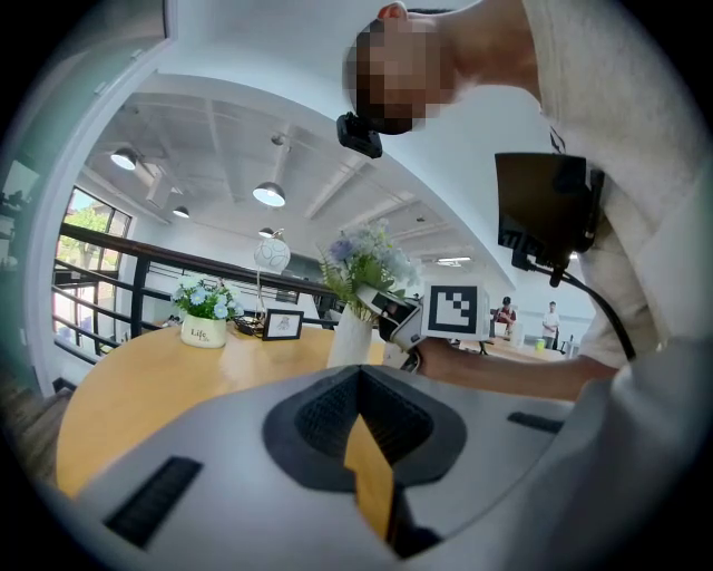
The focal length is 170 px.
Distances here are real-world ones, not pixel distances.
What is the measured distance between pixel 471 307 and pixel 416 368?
0.368 ft

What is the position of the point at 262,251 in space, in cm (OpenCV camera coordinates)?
(-31.5, -10.9, 51.9)

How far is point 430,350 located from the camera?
0.206 metres

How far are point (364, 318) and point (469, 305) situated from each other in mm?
174

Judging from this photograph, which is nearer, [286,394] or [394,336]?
[286,394]

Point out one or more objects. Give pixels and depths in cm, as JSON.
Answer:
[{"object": "flowers", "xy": [367, 261], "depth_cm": 28.7}, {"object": "white vase", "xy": [349, 337], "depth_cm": 29.3}]

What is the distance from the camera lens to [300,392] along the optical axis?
6.5 centimetres

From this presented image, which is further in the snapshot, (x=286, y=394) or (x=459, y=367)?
(x=459, y=367)

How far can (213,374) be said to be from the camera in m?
0.253

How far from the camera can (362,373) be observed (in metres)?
0.096

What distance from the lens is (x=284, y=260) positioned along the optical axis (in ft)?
1.852

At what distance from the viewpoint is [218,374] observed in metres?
0.260

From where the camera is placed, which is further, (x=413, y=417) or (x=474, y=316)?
(x=474, y=316)

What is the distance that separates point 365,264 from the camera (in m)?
0.288

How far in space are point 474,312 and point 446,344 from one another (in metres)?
0.064

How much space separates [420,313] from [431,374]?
87 millimetres

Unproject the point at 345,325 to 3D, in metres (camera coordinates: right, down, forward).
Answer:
(-0.018, 0.075, 0.301)

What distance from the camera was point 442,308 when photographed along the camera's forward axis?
0.607 feet
